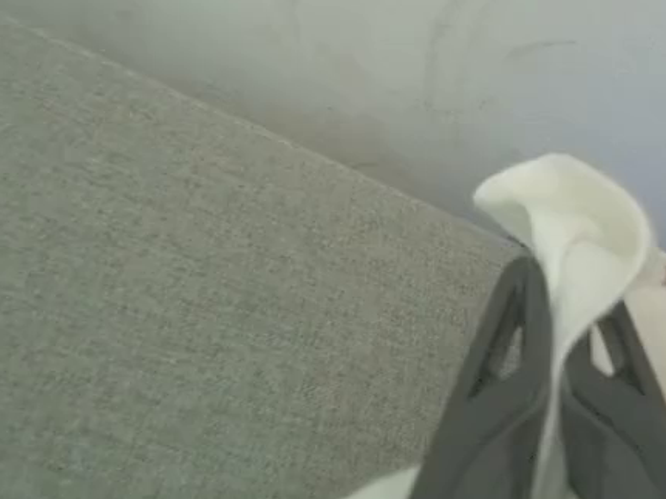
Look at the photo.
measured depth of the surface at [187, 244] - 216 millimetres
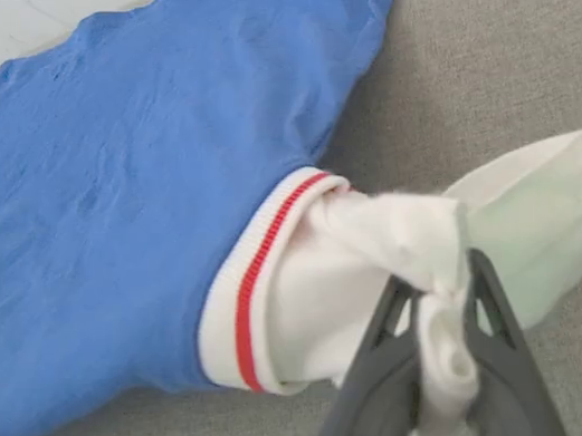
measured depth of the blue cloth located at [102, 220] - 280 millimetres
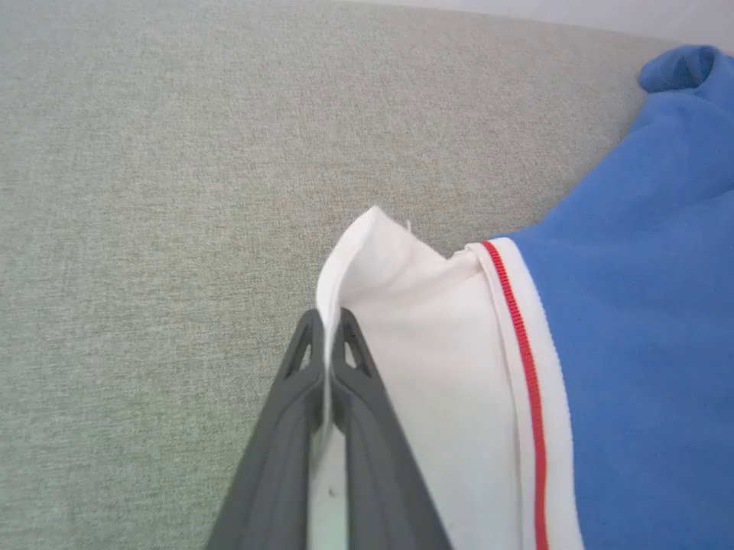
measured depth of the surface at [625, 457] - 133 millimetres
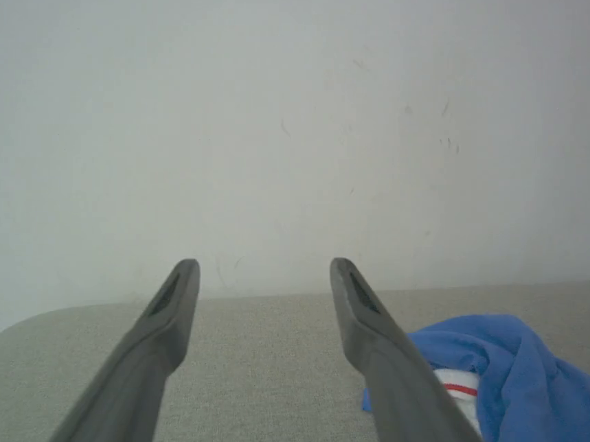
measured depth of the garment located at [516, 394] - 227 millimetres
